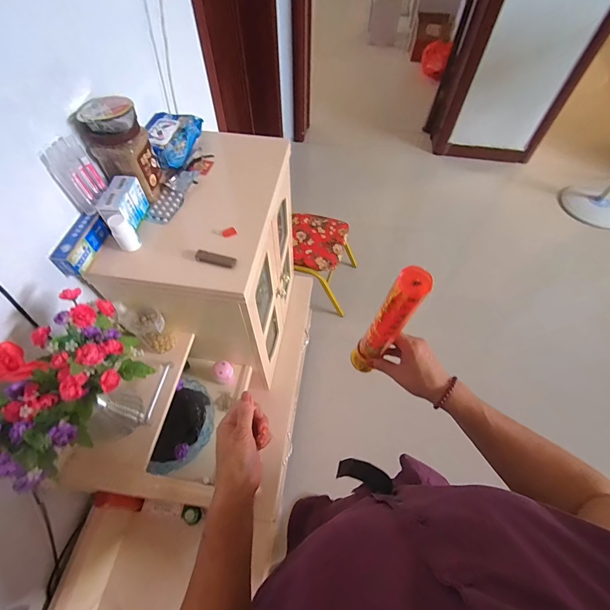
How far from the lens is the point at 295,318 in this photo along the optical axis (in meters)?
1.24

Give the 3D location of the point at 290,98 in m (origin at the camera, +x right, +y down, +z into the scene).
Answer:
(-0.092, -1.272, 2.024)

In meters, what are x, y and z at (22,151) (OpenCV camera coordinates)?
(-0.435, -0.237, 0.506)

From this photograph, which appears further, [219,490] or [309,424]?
[309,424]

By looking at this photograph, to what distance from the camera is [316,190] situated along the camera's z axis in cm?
243.0

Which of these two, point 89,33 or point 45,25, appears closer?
point 45,25

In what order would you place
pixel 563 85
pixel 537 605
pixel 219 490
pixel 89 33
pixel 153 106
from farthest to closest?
pixel 563 85
pixel 153 106
pixel 89 33
pixel 219 490
pixel 537 605

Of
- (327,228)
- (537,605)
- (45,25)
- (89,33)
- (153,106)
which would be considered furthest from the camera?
(327,228)

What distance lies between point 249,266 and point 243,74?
167.8 cm

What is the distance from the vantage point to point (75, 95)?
58.1 cm

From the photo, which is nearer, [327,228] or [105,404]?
[105,404]

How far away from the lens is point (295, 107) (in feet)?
6.90

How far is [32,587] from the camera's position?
2.145ft

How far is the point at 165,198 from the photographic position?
709mm

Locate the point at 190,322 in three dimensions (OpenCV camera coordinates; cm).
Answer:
(-27.9, 4.3, 79.9)

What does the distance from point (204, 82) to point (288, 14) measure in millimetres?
1039

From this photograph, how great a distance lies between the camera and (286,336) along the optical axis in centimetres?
116.1

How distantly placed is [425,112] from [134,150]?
2395 mm

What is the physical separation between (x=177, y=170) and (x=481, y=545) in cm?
82.2

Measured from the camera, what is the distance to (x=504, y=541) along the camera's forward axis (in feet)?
0.75

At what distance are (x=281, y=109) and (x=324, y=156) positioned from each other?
47.1cm

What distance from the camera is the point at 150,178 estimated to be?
678 mm

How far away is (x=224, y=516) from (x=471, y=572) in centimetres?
25.3
